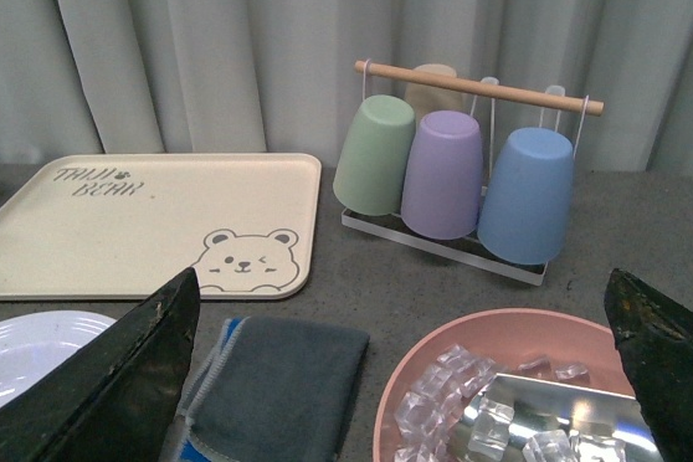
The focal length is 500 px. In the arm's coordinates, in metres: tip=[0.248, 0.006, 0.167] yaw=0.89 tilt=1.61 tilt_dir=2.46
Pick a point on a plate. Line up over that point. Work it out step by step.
Plate: at (8, 355)
Where the gripper would land: below the image
Offset right in the image ≈ -0.296 m
Offset up in the image ≈ 0.202 m
Image right, in the arm's axes = (cos(yaw), sin(yaw)) = (cos(0.89), sin(0.89)) = (0.629, 0.777)
Image up, in the arm's axes = (-sin(yaw), cos(yaw)) = (-0.777, 0.629)
Move = offset right · image right + offset up · image up = -0.296 · (0.629, 0.777) + 0.202 · (-0.777, 0.629) = (-0.343, -0.103) m
Target = tip + move = (0.248, 0.006) + (-0.343, -0.103) = (-0.095, -0.097) m
Distance to move = √((-0.343)² + (-0.103)²) = 0.358 m
Lined up before the move (within 0.02 m)? 0.358 ≥ 0.02, so no
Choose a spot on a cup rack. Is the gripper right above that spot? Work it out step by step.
Cup rack: at (466, 250)
Where the gripper would land: below the image
Offset right in the image ≈ 0.100 m
Offset up in the image ≈ 0.334 m
Image right, in the arm's axes = (cos(yaw), sin(yaw)) = (cos(0.89), sin(0.89)) = (0.629, 0.777)
Image up, in the arm's axes = (-sin(yaw), cos(yaw)) = (-0.777, 0.629)
Move = offset right · image right + offset up · image up = 0.100 · (0.629, 0.777) + 0.334 · (-0.777, 0.629) = (-0.197, 0.288) m
Target = tip + move = (0.248, 0.006) + (-0.197, 0.288) = (0.051, 0.294) m
Distance to move = √((-0.197)² + 0.288²) = 0.349 m
Lined up (within 0.02 m)? 0.349 ≥ 0.02, so no
